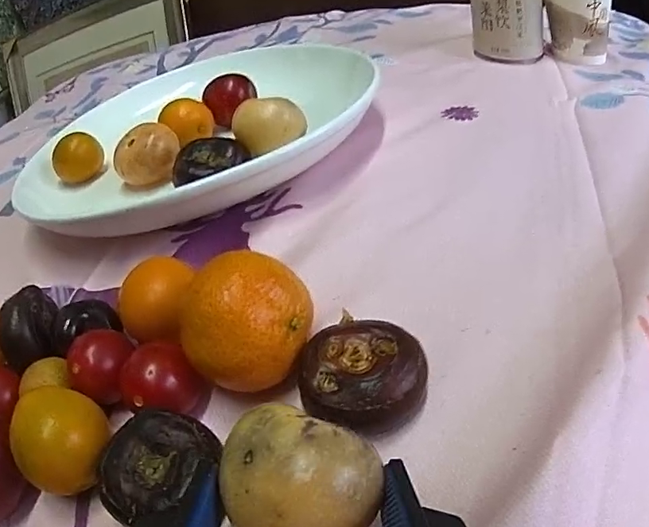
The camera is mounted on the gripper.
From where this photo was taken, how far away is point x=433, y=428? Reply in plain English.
0.145 metres.
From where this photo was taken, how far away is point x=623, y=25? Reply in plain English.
0.458 metres.
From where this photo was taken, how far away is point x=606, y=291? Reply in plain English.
0.176 metres.
